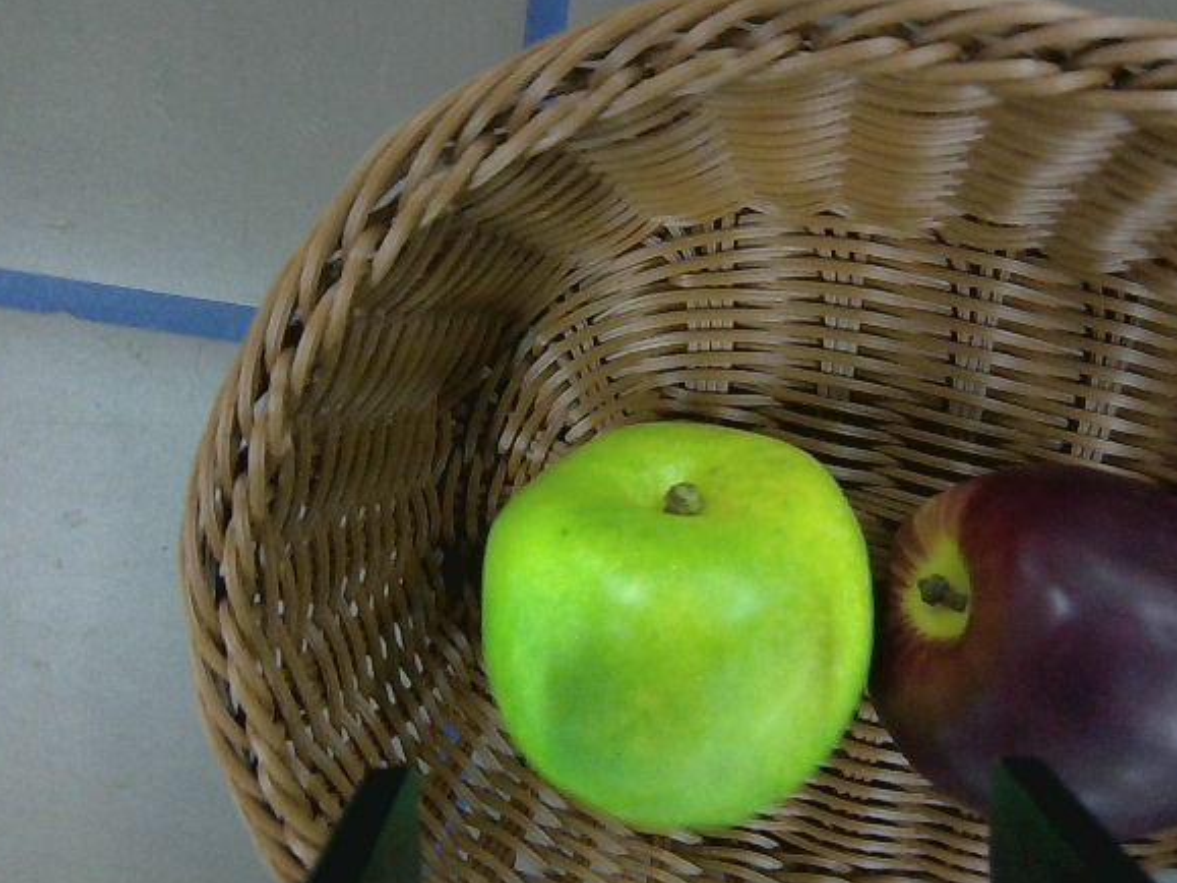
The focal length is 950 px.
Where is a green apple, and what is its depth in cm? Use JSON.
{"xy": [627, 709], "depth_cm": 18.1}
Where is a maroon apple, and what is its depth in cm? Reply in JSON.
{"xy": [1074, 621], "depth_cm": 18.4}
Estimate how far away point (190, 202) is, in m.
0.238
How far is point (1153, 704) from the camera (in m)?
0.179
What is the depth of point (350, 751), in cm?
21.0
